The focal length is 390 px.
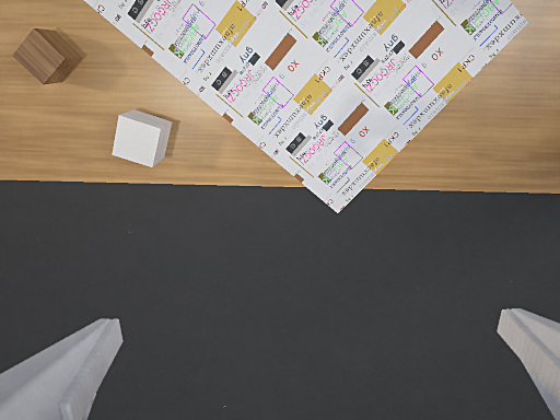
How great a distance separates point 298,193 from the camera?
1.151 feet

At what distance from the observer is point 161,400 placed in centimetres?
45.0

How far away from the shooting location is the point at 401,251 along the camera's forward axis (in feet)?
1.219

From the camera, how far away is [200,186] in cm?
35.0

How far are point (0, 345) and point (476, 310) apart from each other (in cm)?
51.1

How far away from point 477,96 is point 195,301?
0.322 meters

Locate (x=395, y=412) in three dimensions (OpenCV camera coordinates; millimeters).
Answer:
(135, 238, 452)

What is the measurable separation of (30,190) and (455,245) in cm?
40.1

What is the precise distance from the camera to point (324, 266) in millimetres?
379

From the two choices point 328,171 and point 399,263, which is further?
point 399,263

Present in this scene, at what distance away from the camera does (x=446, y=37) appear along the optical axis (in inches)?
11.82

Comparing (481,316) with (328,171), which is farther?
(481,316)

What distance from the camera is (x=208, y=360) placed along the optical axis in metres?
0.426

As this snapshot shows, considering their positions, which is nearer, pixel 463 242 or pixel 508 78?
pixel 508 78

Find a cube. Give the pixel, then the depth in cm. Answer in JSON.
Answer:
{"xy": [141, 138], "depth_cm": 30.1}

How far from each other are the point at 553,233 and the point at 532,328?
33.4 centimetres

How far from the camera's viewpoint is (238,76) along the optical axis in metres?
0.313

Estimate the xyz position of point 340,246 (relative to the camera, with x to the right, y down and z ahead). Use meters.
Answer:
(0.058, 0.035, 0.371)
